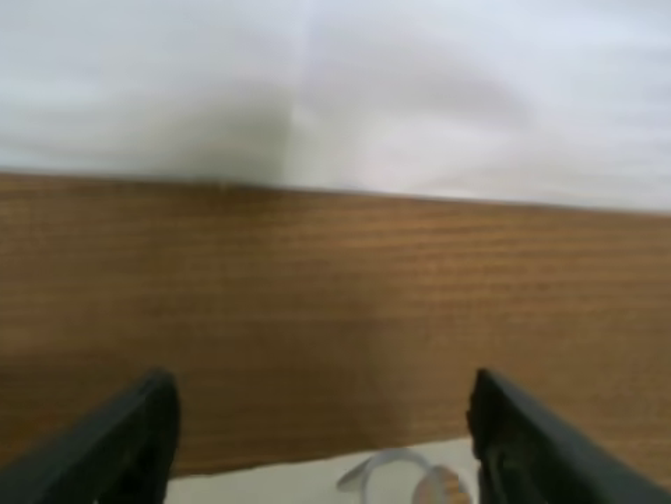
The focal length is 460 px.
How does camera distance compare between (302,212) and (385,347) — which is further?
(302,212)

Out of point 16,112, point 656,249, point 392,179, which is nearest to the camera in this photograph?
point 16,112

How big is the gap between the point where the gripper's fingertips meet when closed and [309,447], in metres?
0.115

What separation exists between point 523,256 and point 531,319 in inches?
1.56

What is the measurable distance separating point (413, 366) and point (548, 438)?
16.0cm

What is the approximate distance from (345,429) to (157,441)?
13.3 centimetres

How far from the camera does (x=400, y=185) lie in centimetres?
27.3

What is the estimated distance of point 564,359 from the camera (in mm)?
243

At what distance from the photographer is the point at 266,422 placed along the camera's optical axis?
0.662 ft

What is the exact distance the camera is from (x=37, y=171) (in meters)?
0.242

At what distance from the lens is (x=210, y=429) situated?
0.196 meters

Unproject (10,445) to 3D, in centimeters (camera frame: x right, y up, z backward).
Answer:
(-13.2, -7.9, -18.0)

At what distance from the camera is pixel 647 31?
0.192 meters

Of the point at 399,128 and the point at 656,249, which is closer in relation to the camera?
the point at 399,128

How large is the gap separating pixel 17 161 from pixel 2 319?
0.089 meters

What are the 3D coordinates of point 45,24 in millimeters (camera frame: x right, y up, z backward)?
(-114, 89, -175)

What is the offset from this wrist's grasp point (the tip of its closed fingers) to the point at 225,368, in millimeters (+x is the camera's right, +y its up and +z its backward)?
(-48, -23, -111)

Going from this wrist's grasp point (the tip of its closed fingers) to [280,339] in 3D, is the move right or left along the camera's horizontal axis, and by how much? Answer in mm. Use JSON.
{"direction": "left", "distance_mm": 24}

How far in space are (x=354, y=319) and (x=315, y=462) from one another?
0.070 meters

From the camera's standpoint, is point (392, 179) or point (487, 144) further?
point (392, 179)

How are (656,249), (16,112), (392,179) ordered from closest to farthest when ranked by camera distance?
(16,112) < (392,179) < (656,249)

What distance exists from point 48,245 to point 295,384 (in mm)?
141

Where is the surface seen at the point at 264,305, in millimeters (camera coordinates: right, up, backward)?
(-35, -27, -228)

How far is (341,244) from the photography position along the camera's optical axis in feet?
0.833

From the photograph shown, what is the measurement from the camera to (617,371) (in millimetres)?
245

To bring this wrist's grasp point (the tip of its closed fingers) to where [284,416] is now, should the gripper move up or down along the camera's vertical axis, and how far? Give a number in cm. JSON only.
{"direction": "down", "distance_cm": 4.2}

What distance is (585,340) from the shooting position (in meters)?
0.251
